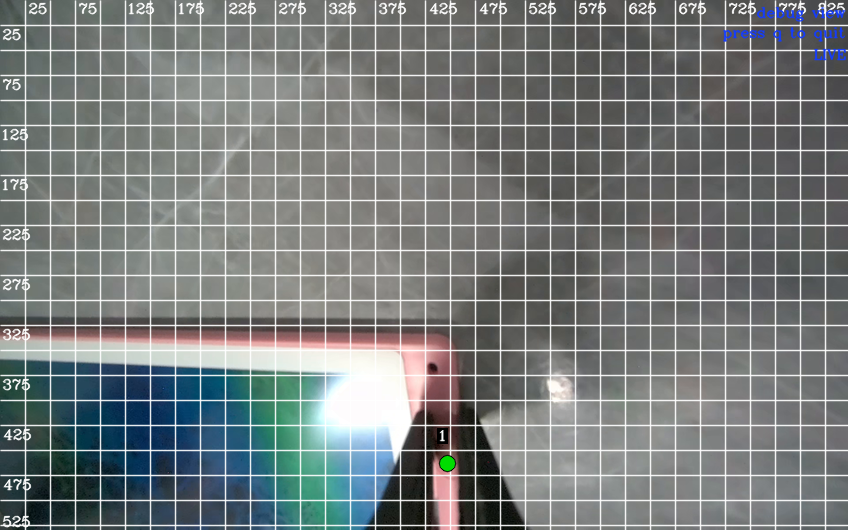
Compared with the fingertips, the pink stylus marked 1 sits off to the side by 0.2 inches to the right.
